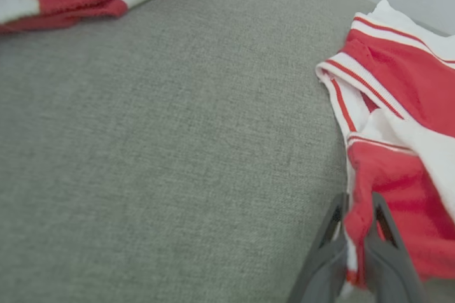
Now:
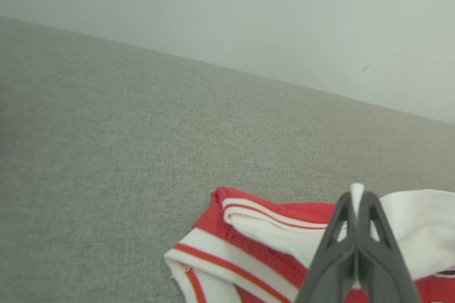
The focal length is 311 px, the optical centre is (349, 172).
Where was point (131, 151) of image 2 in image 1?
[289, 14]
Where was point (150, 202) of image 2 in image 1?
[304, 44]
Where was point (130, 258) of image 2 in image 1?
[292, 69]
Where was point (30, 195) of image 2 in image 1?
[224, 19]
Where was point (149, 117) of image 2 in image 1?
out of view
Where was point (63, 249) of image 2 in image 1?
[248, 52]
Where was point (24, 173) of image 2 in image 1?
[219, 7]
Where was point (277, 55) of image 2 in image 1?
out of view
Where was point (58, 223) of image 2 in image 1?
[243, 38]
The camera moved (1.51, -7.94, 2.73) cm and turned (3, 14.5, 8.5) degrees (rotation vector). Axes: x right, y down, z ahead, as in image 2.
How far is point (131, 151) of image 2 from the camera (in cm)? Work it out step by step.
Same point in image 1: (289, 14)
Lens distortion: small
Without the rotation = (289, 14) rotated by (-3, -14.5, -8.5) degrees = (180, 37)
Disparity in y = 37 - 151 = -114 px
Pixels from centre = 37 - 172 = -135 px
Depth = (focal length * move down - pixels from centre * move ahead) / disparity = (311 * (-7.94) - (-135) * 2.73) / (-114) = (-2469.34 - (-368.55)) / (-114) = -2100.79 / (-114) = 18.4 cm
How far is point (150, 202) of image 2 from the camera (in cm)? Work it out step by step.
Same point in image 1: (304, 44)
Lens distortion: small
Without the rotation = (304, 44) rotated by (-3, -14.5, -8.5) degrees = (202, 68)
Disparity in y = 68 - 202 = -134 px
Pixels from centre = 68 - 172 = -104 px
Depth = (focal length * move down - pixels from centre * move ahead) / disparity = (311 * (-7.94) - (-104) * 2.73) / (-134) = (-2469.34 - (-283.92)) / (-134) = -2185.42 / (-134) = 16.3 cm
